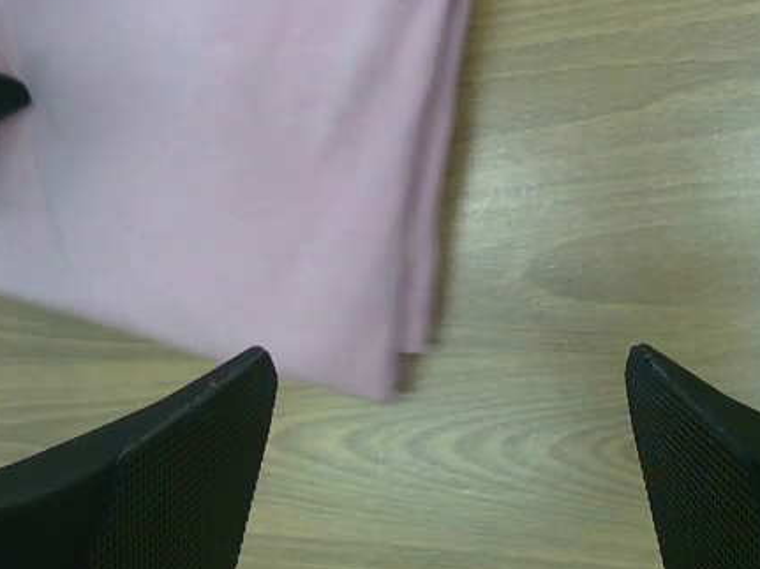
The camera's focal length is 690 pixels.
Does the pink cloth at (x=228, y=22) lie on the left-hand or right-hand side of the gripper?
left

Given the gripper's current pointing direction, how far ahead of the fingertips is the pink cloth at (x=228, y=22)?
18.4 cm

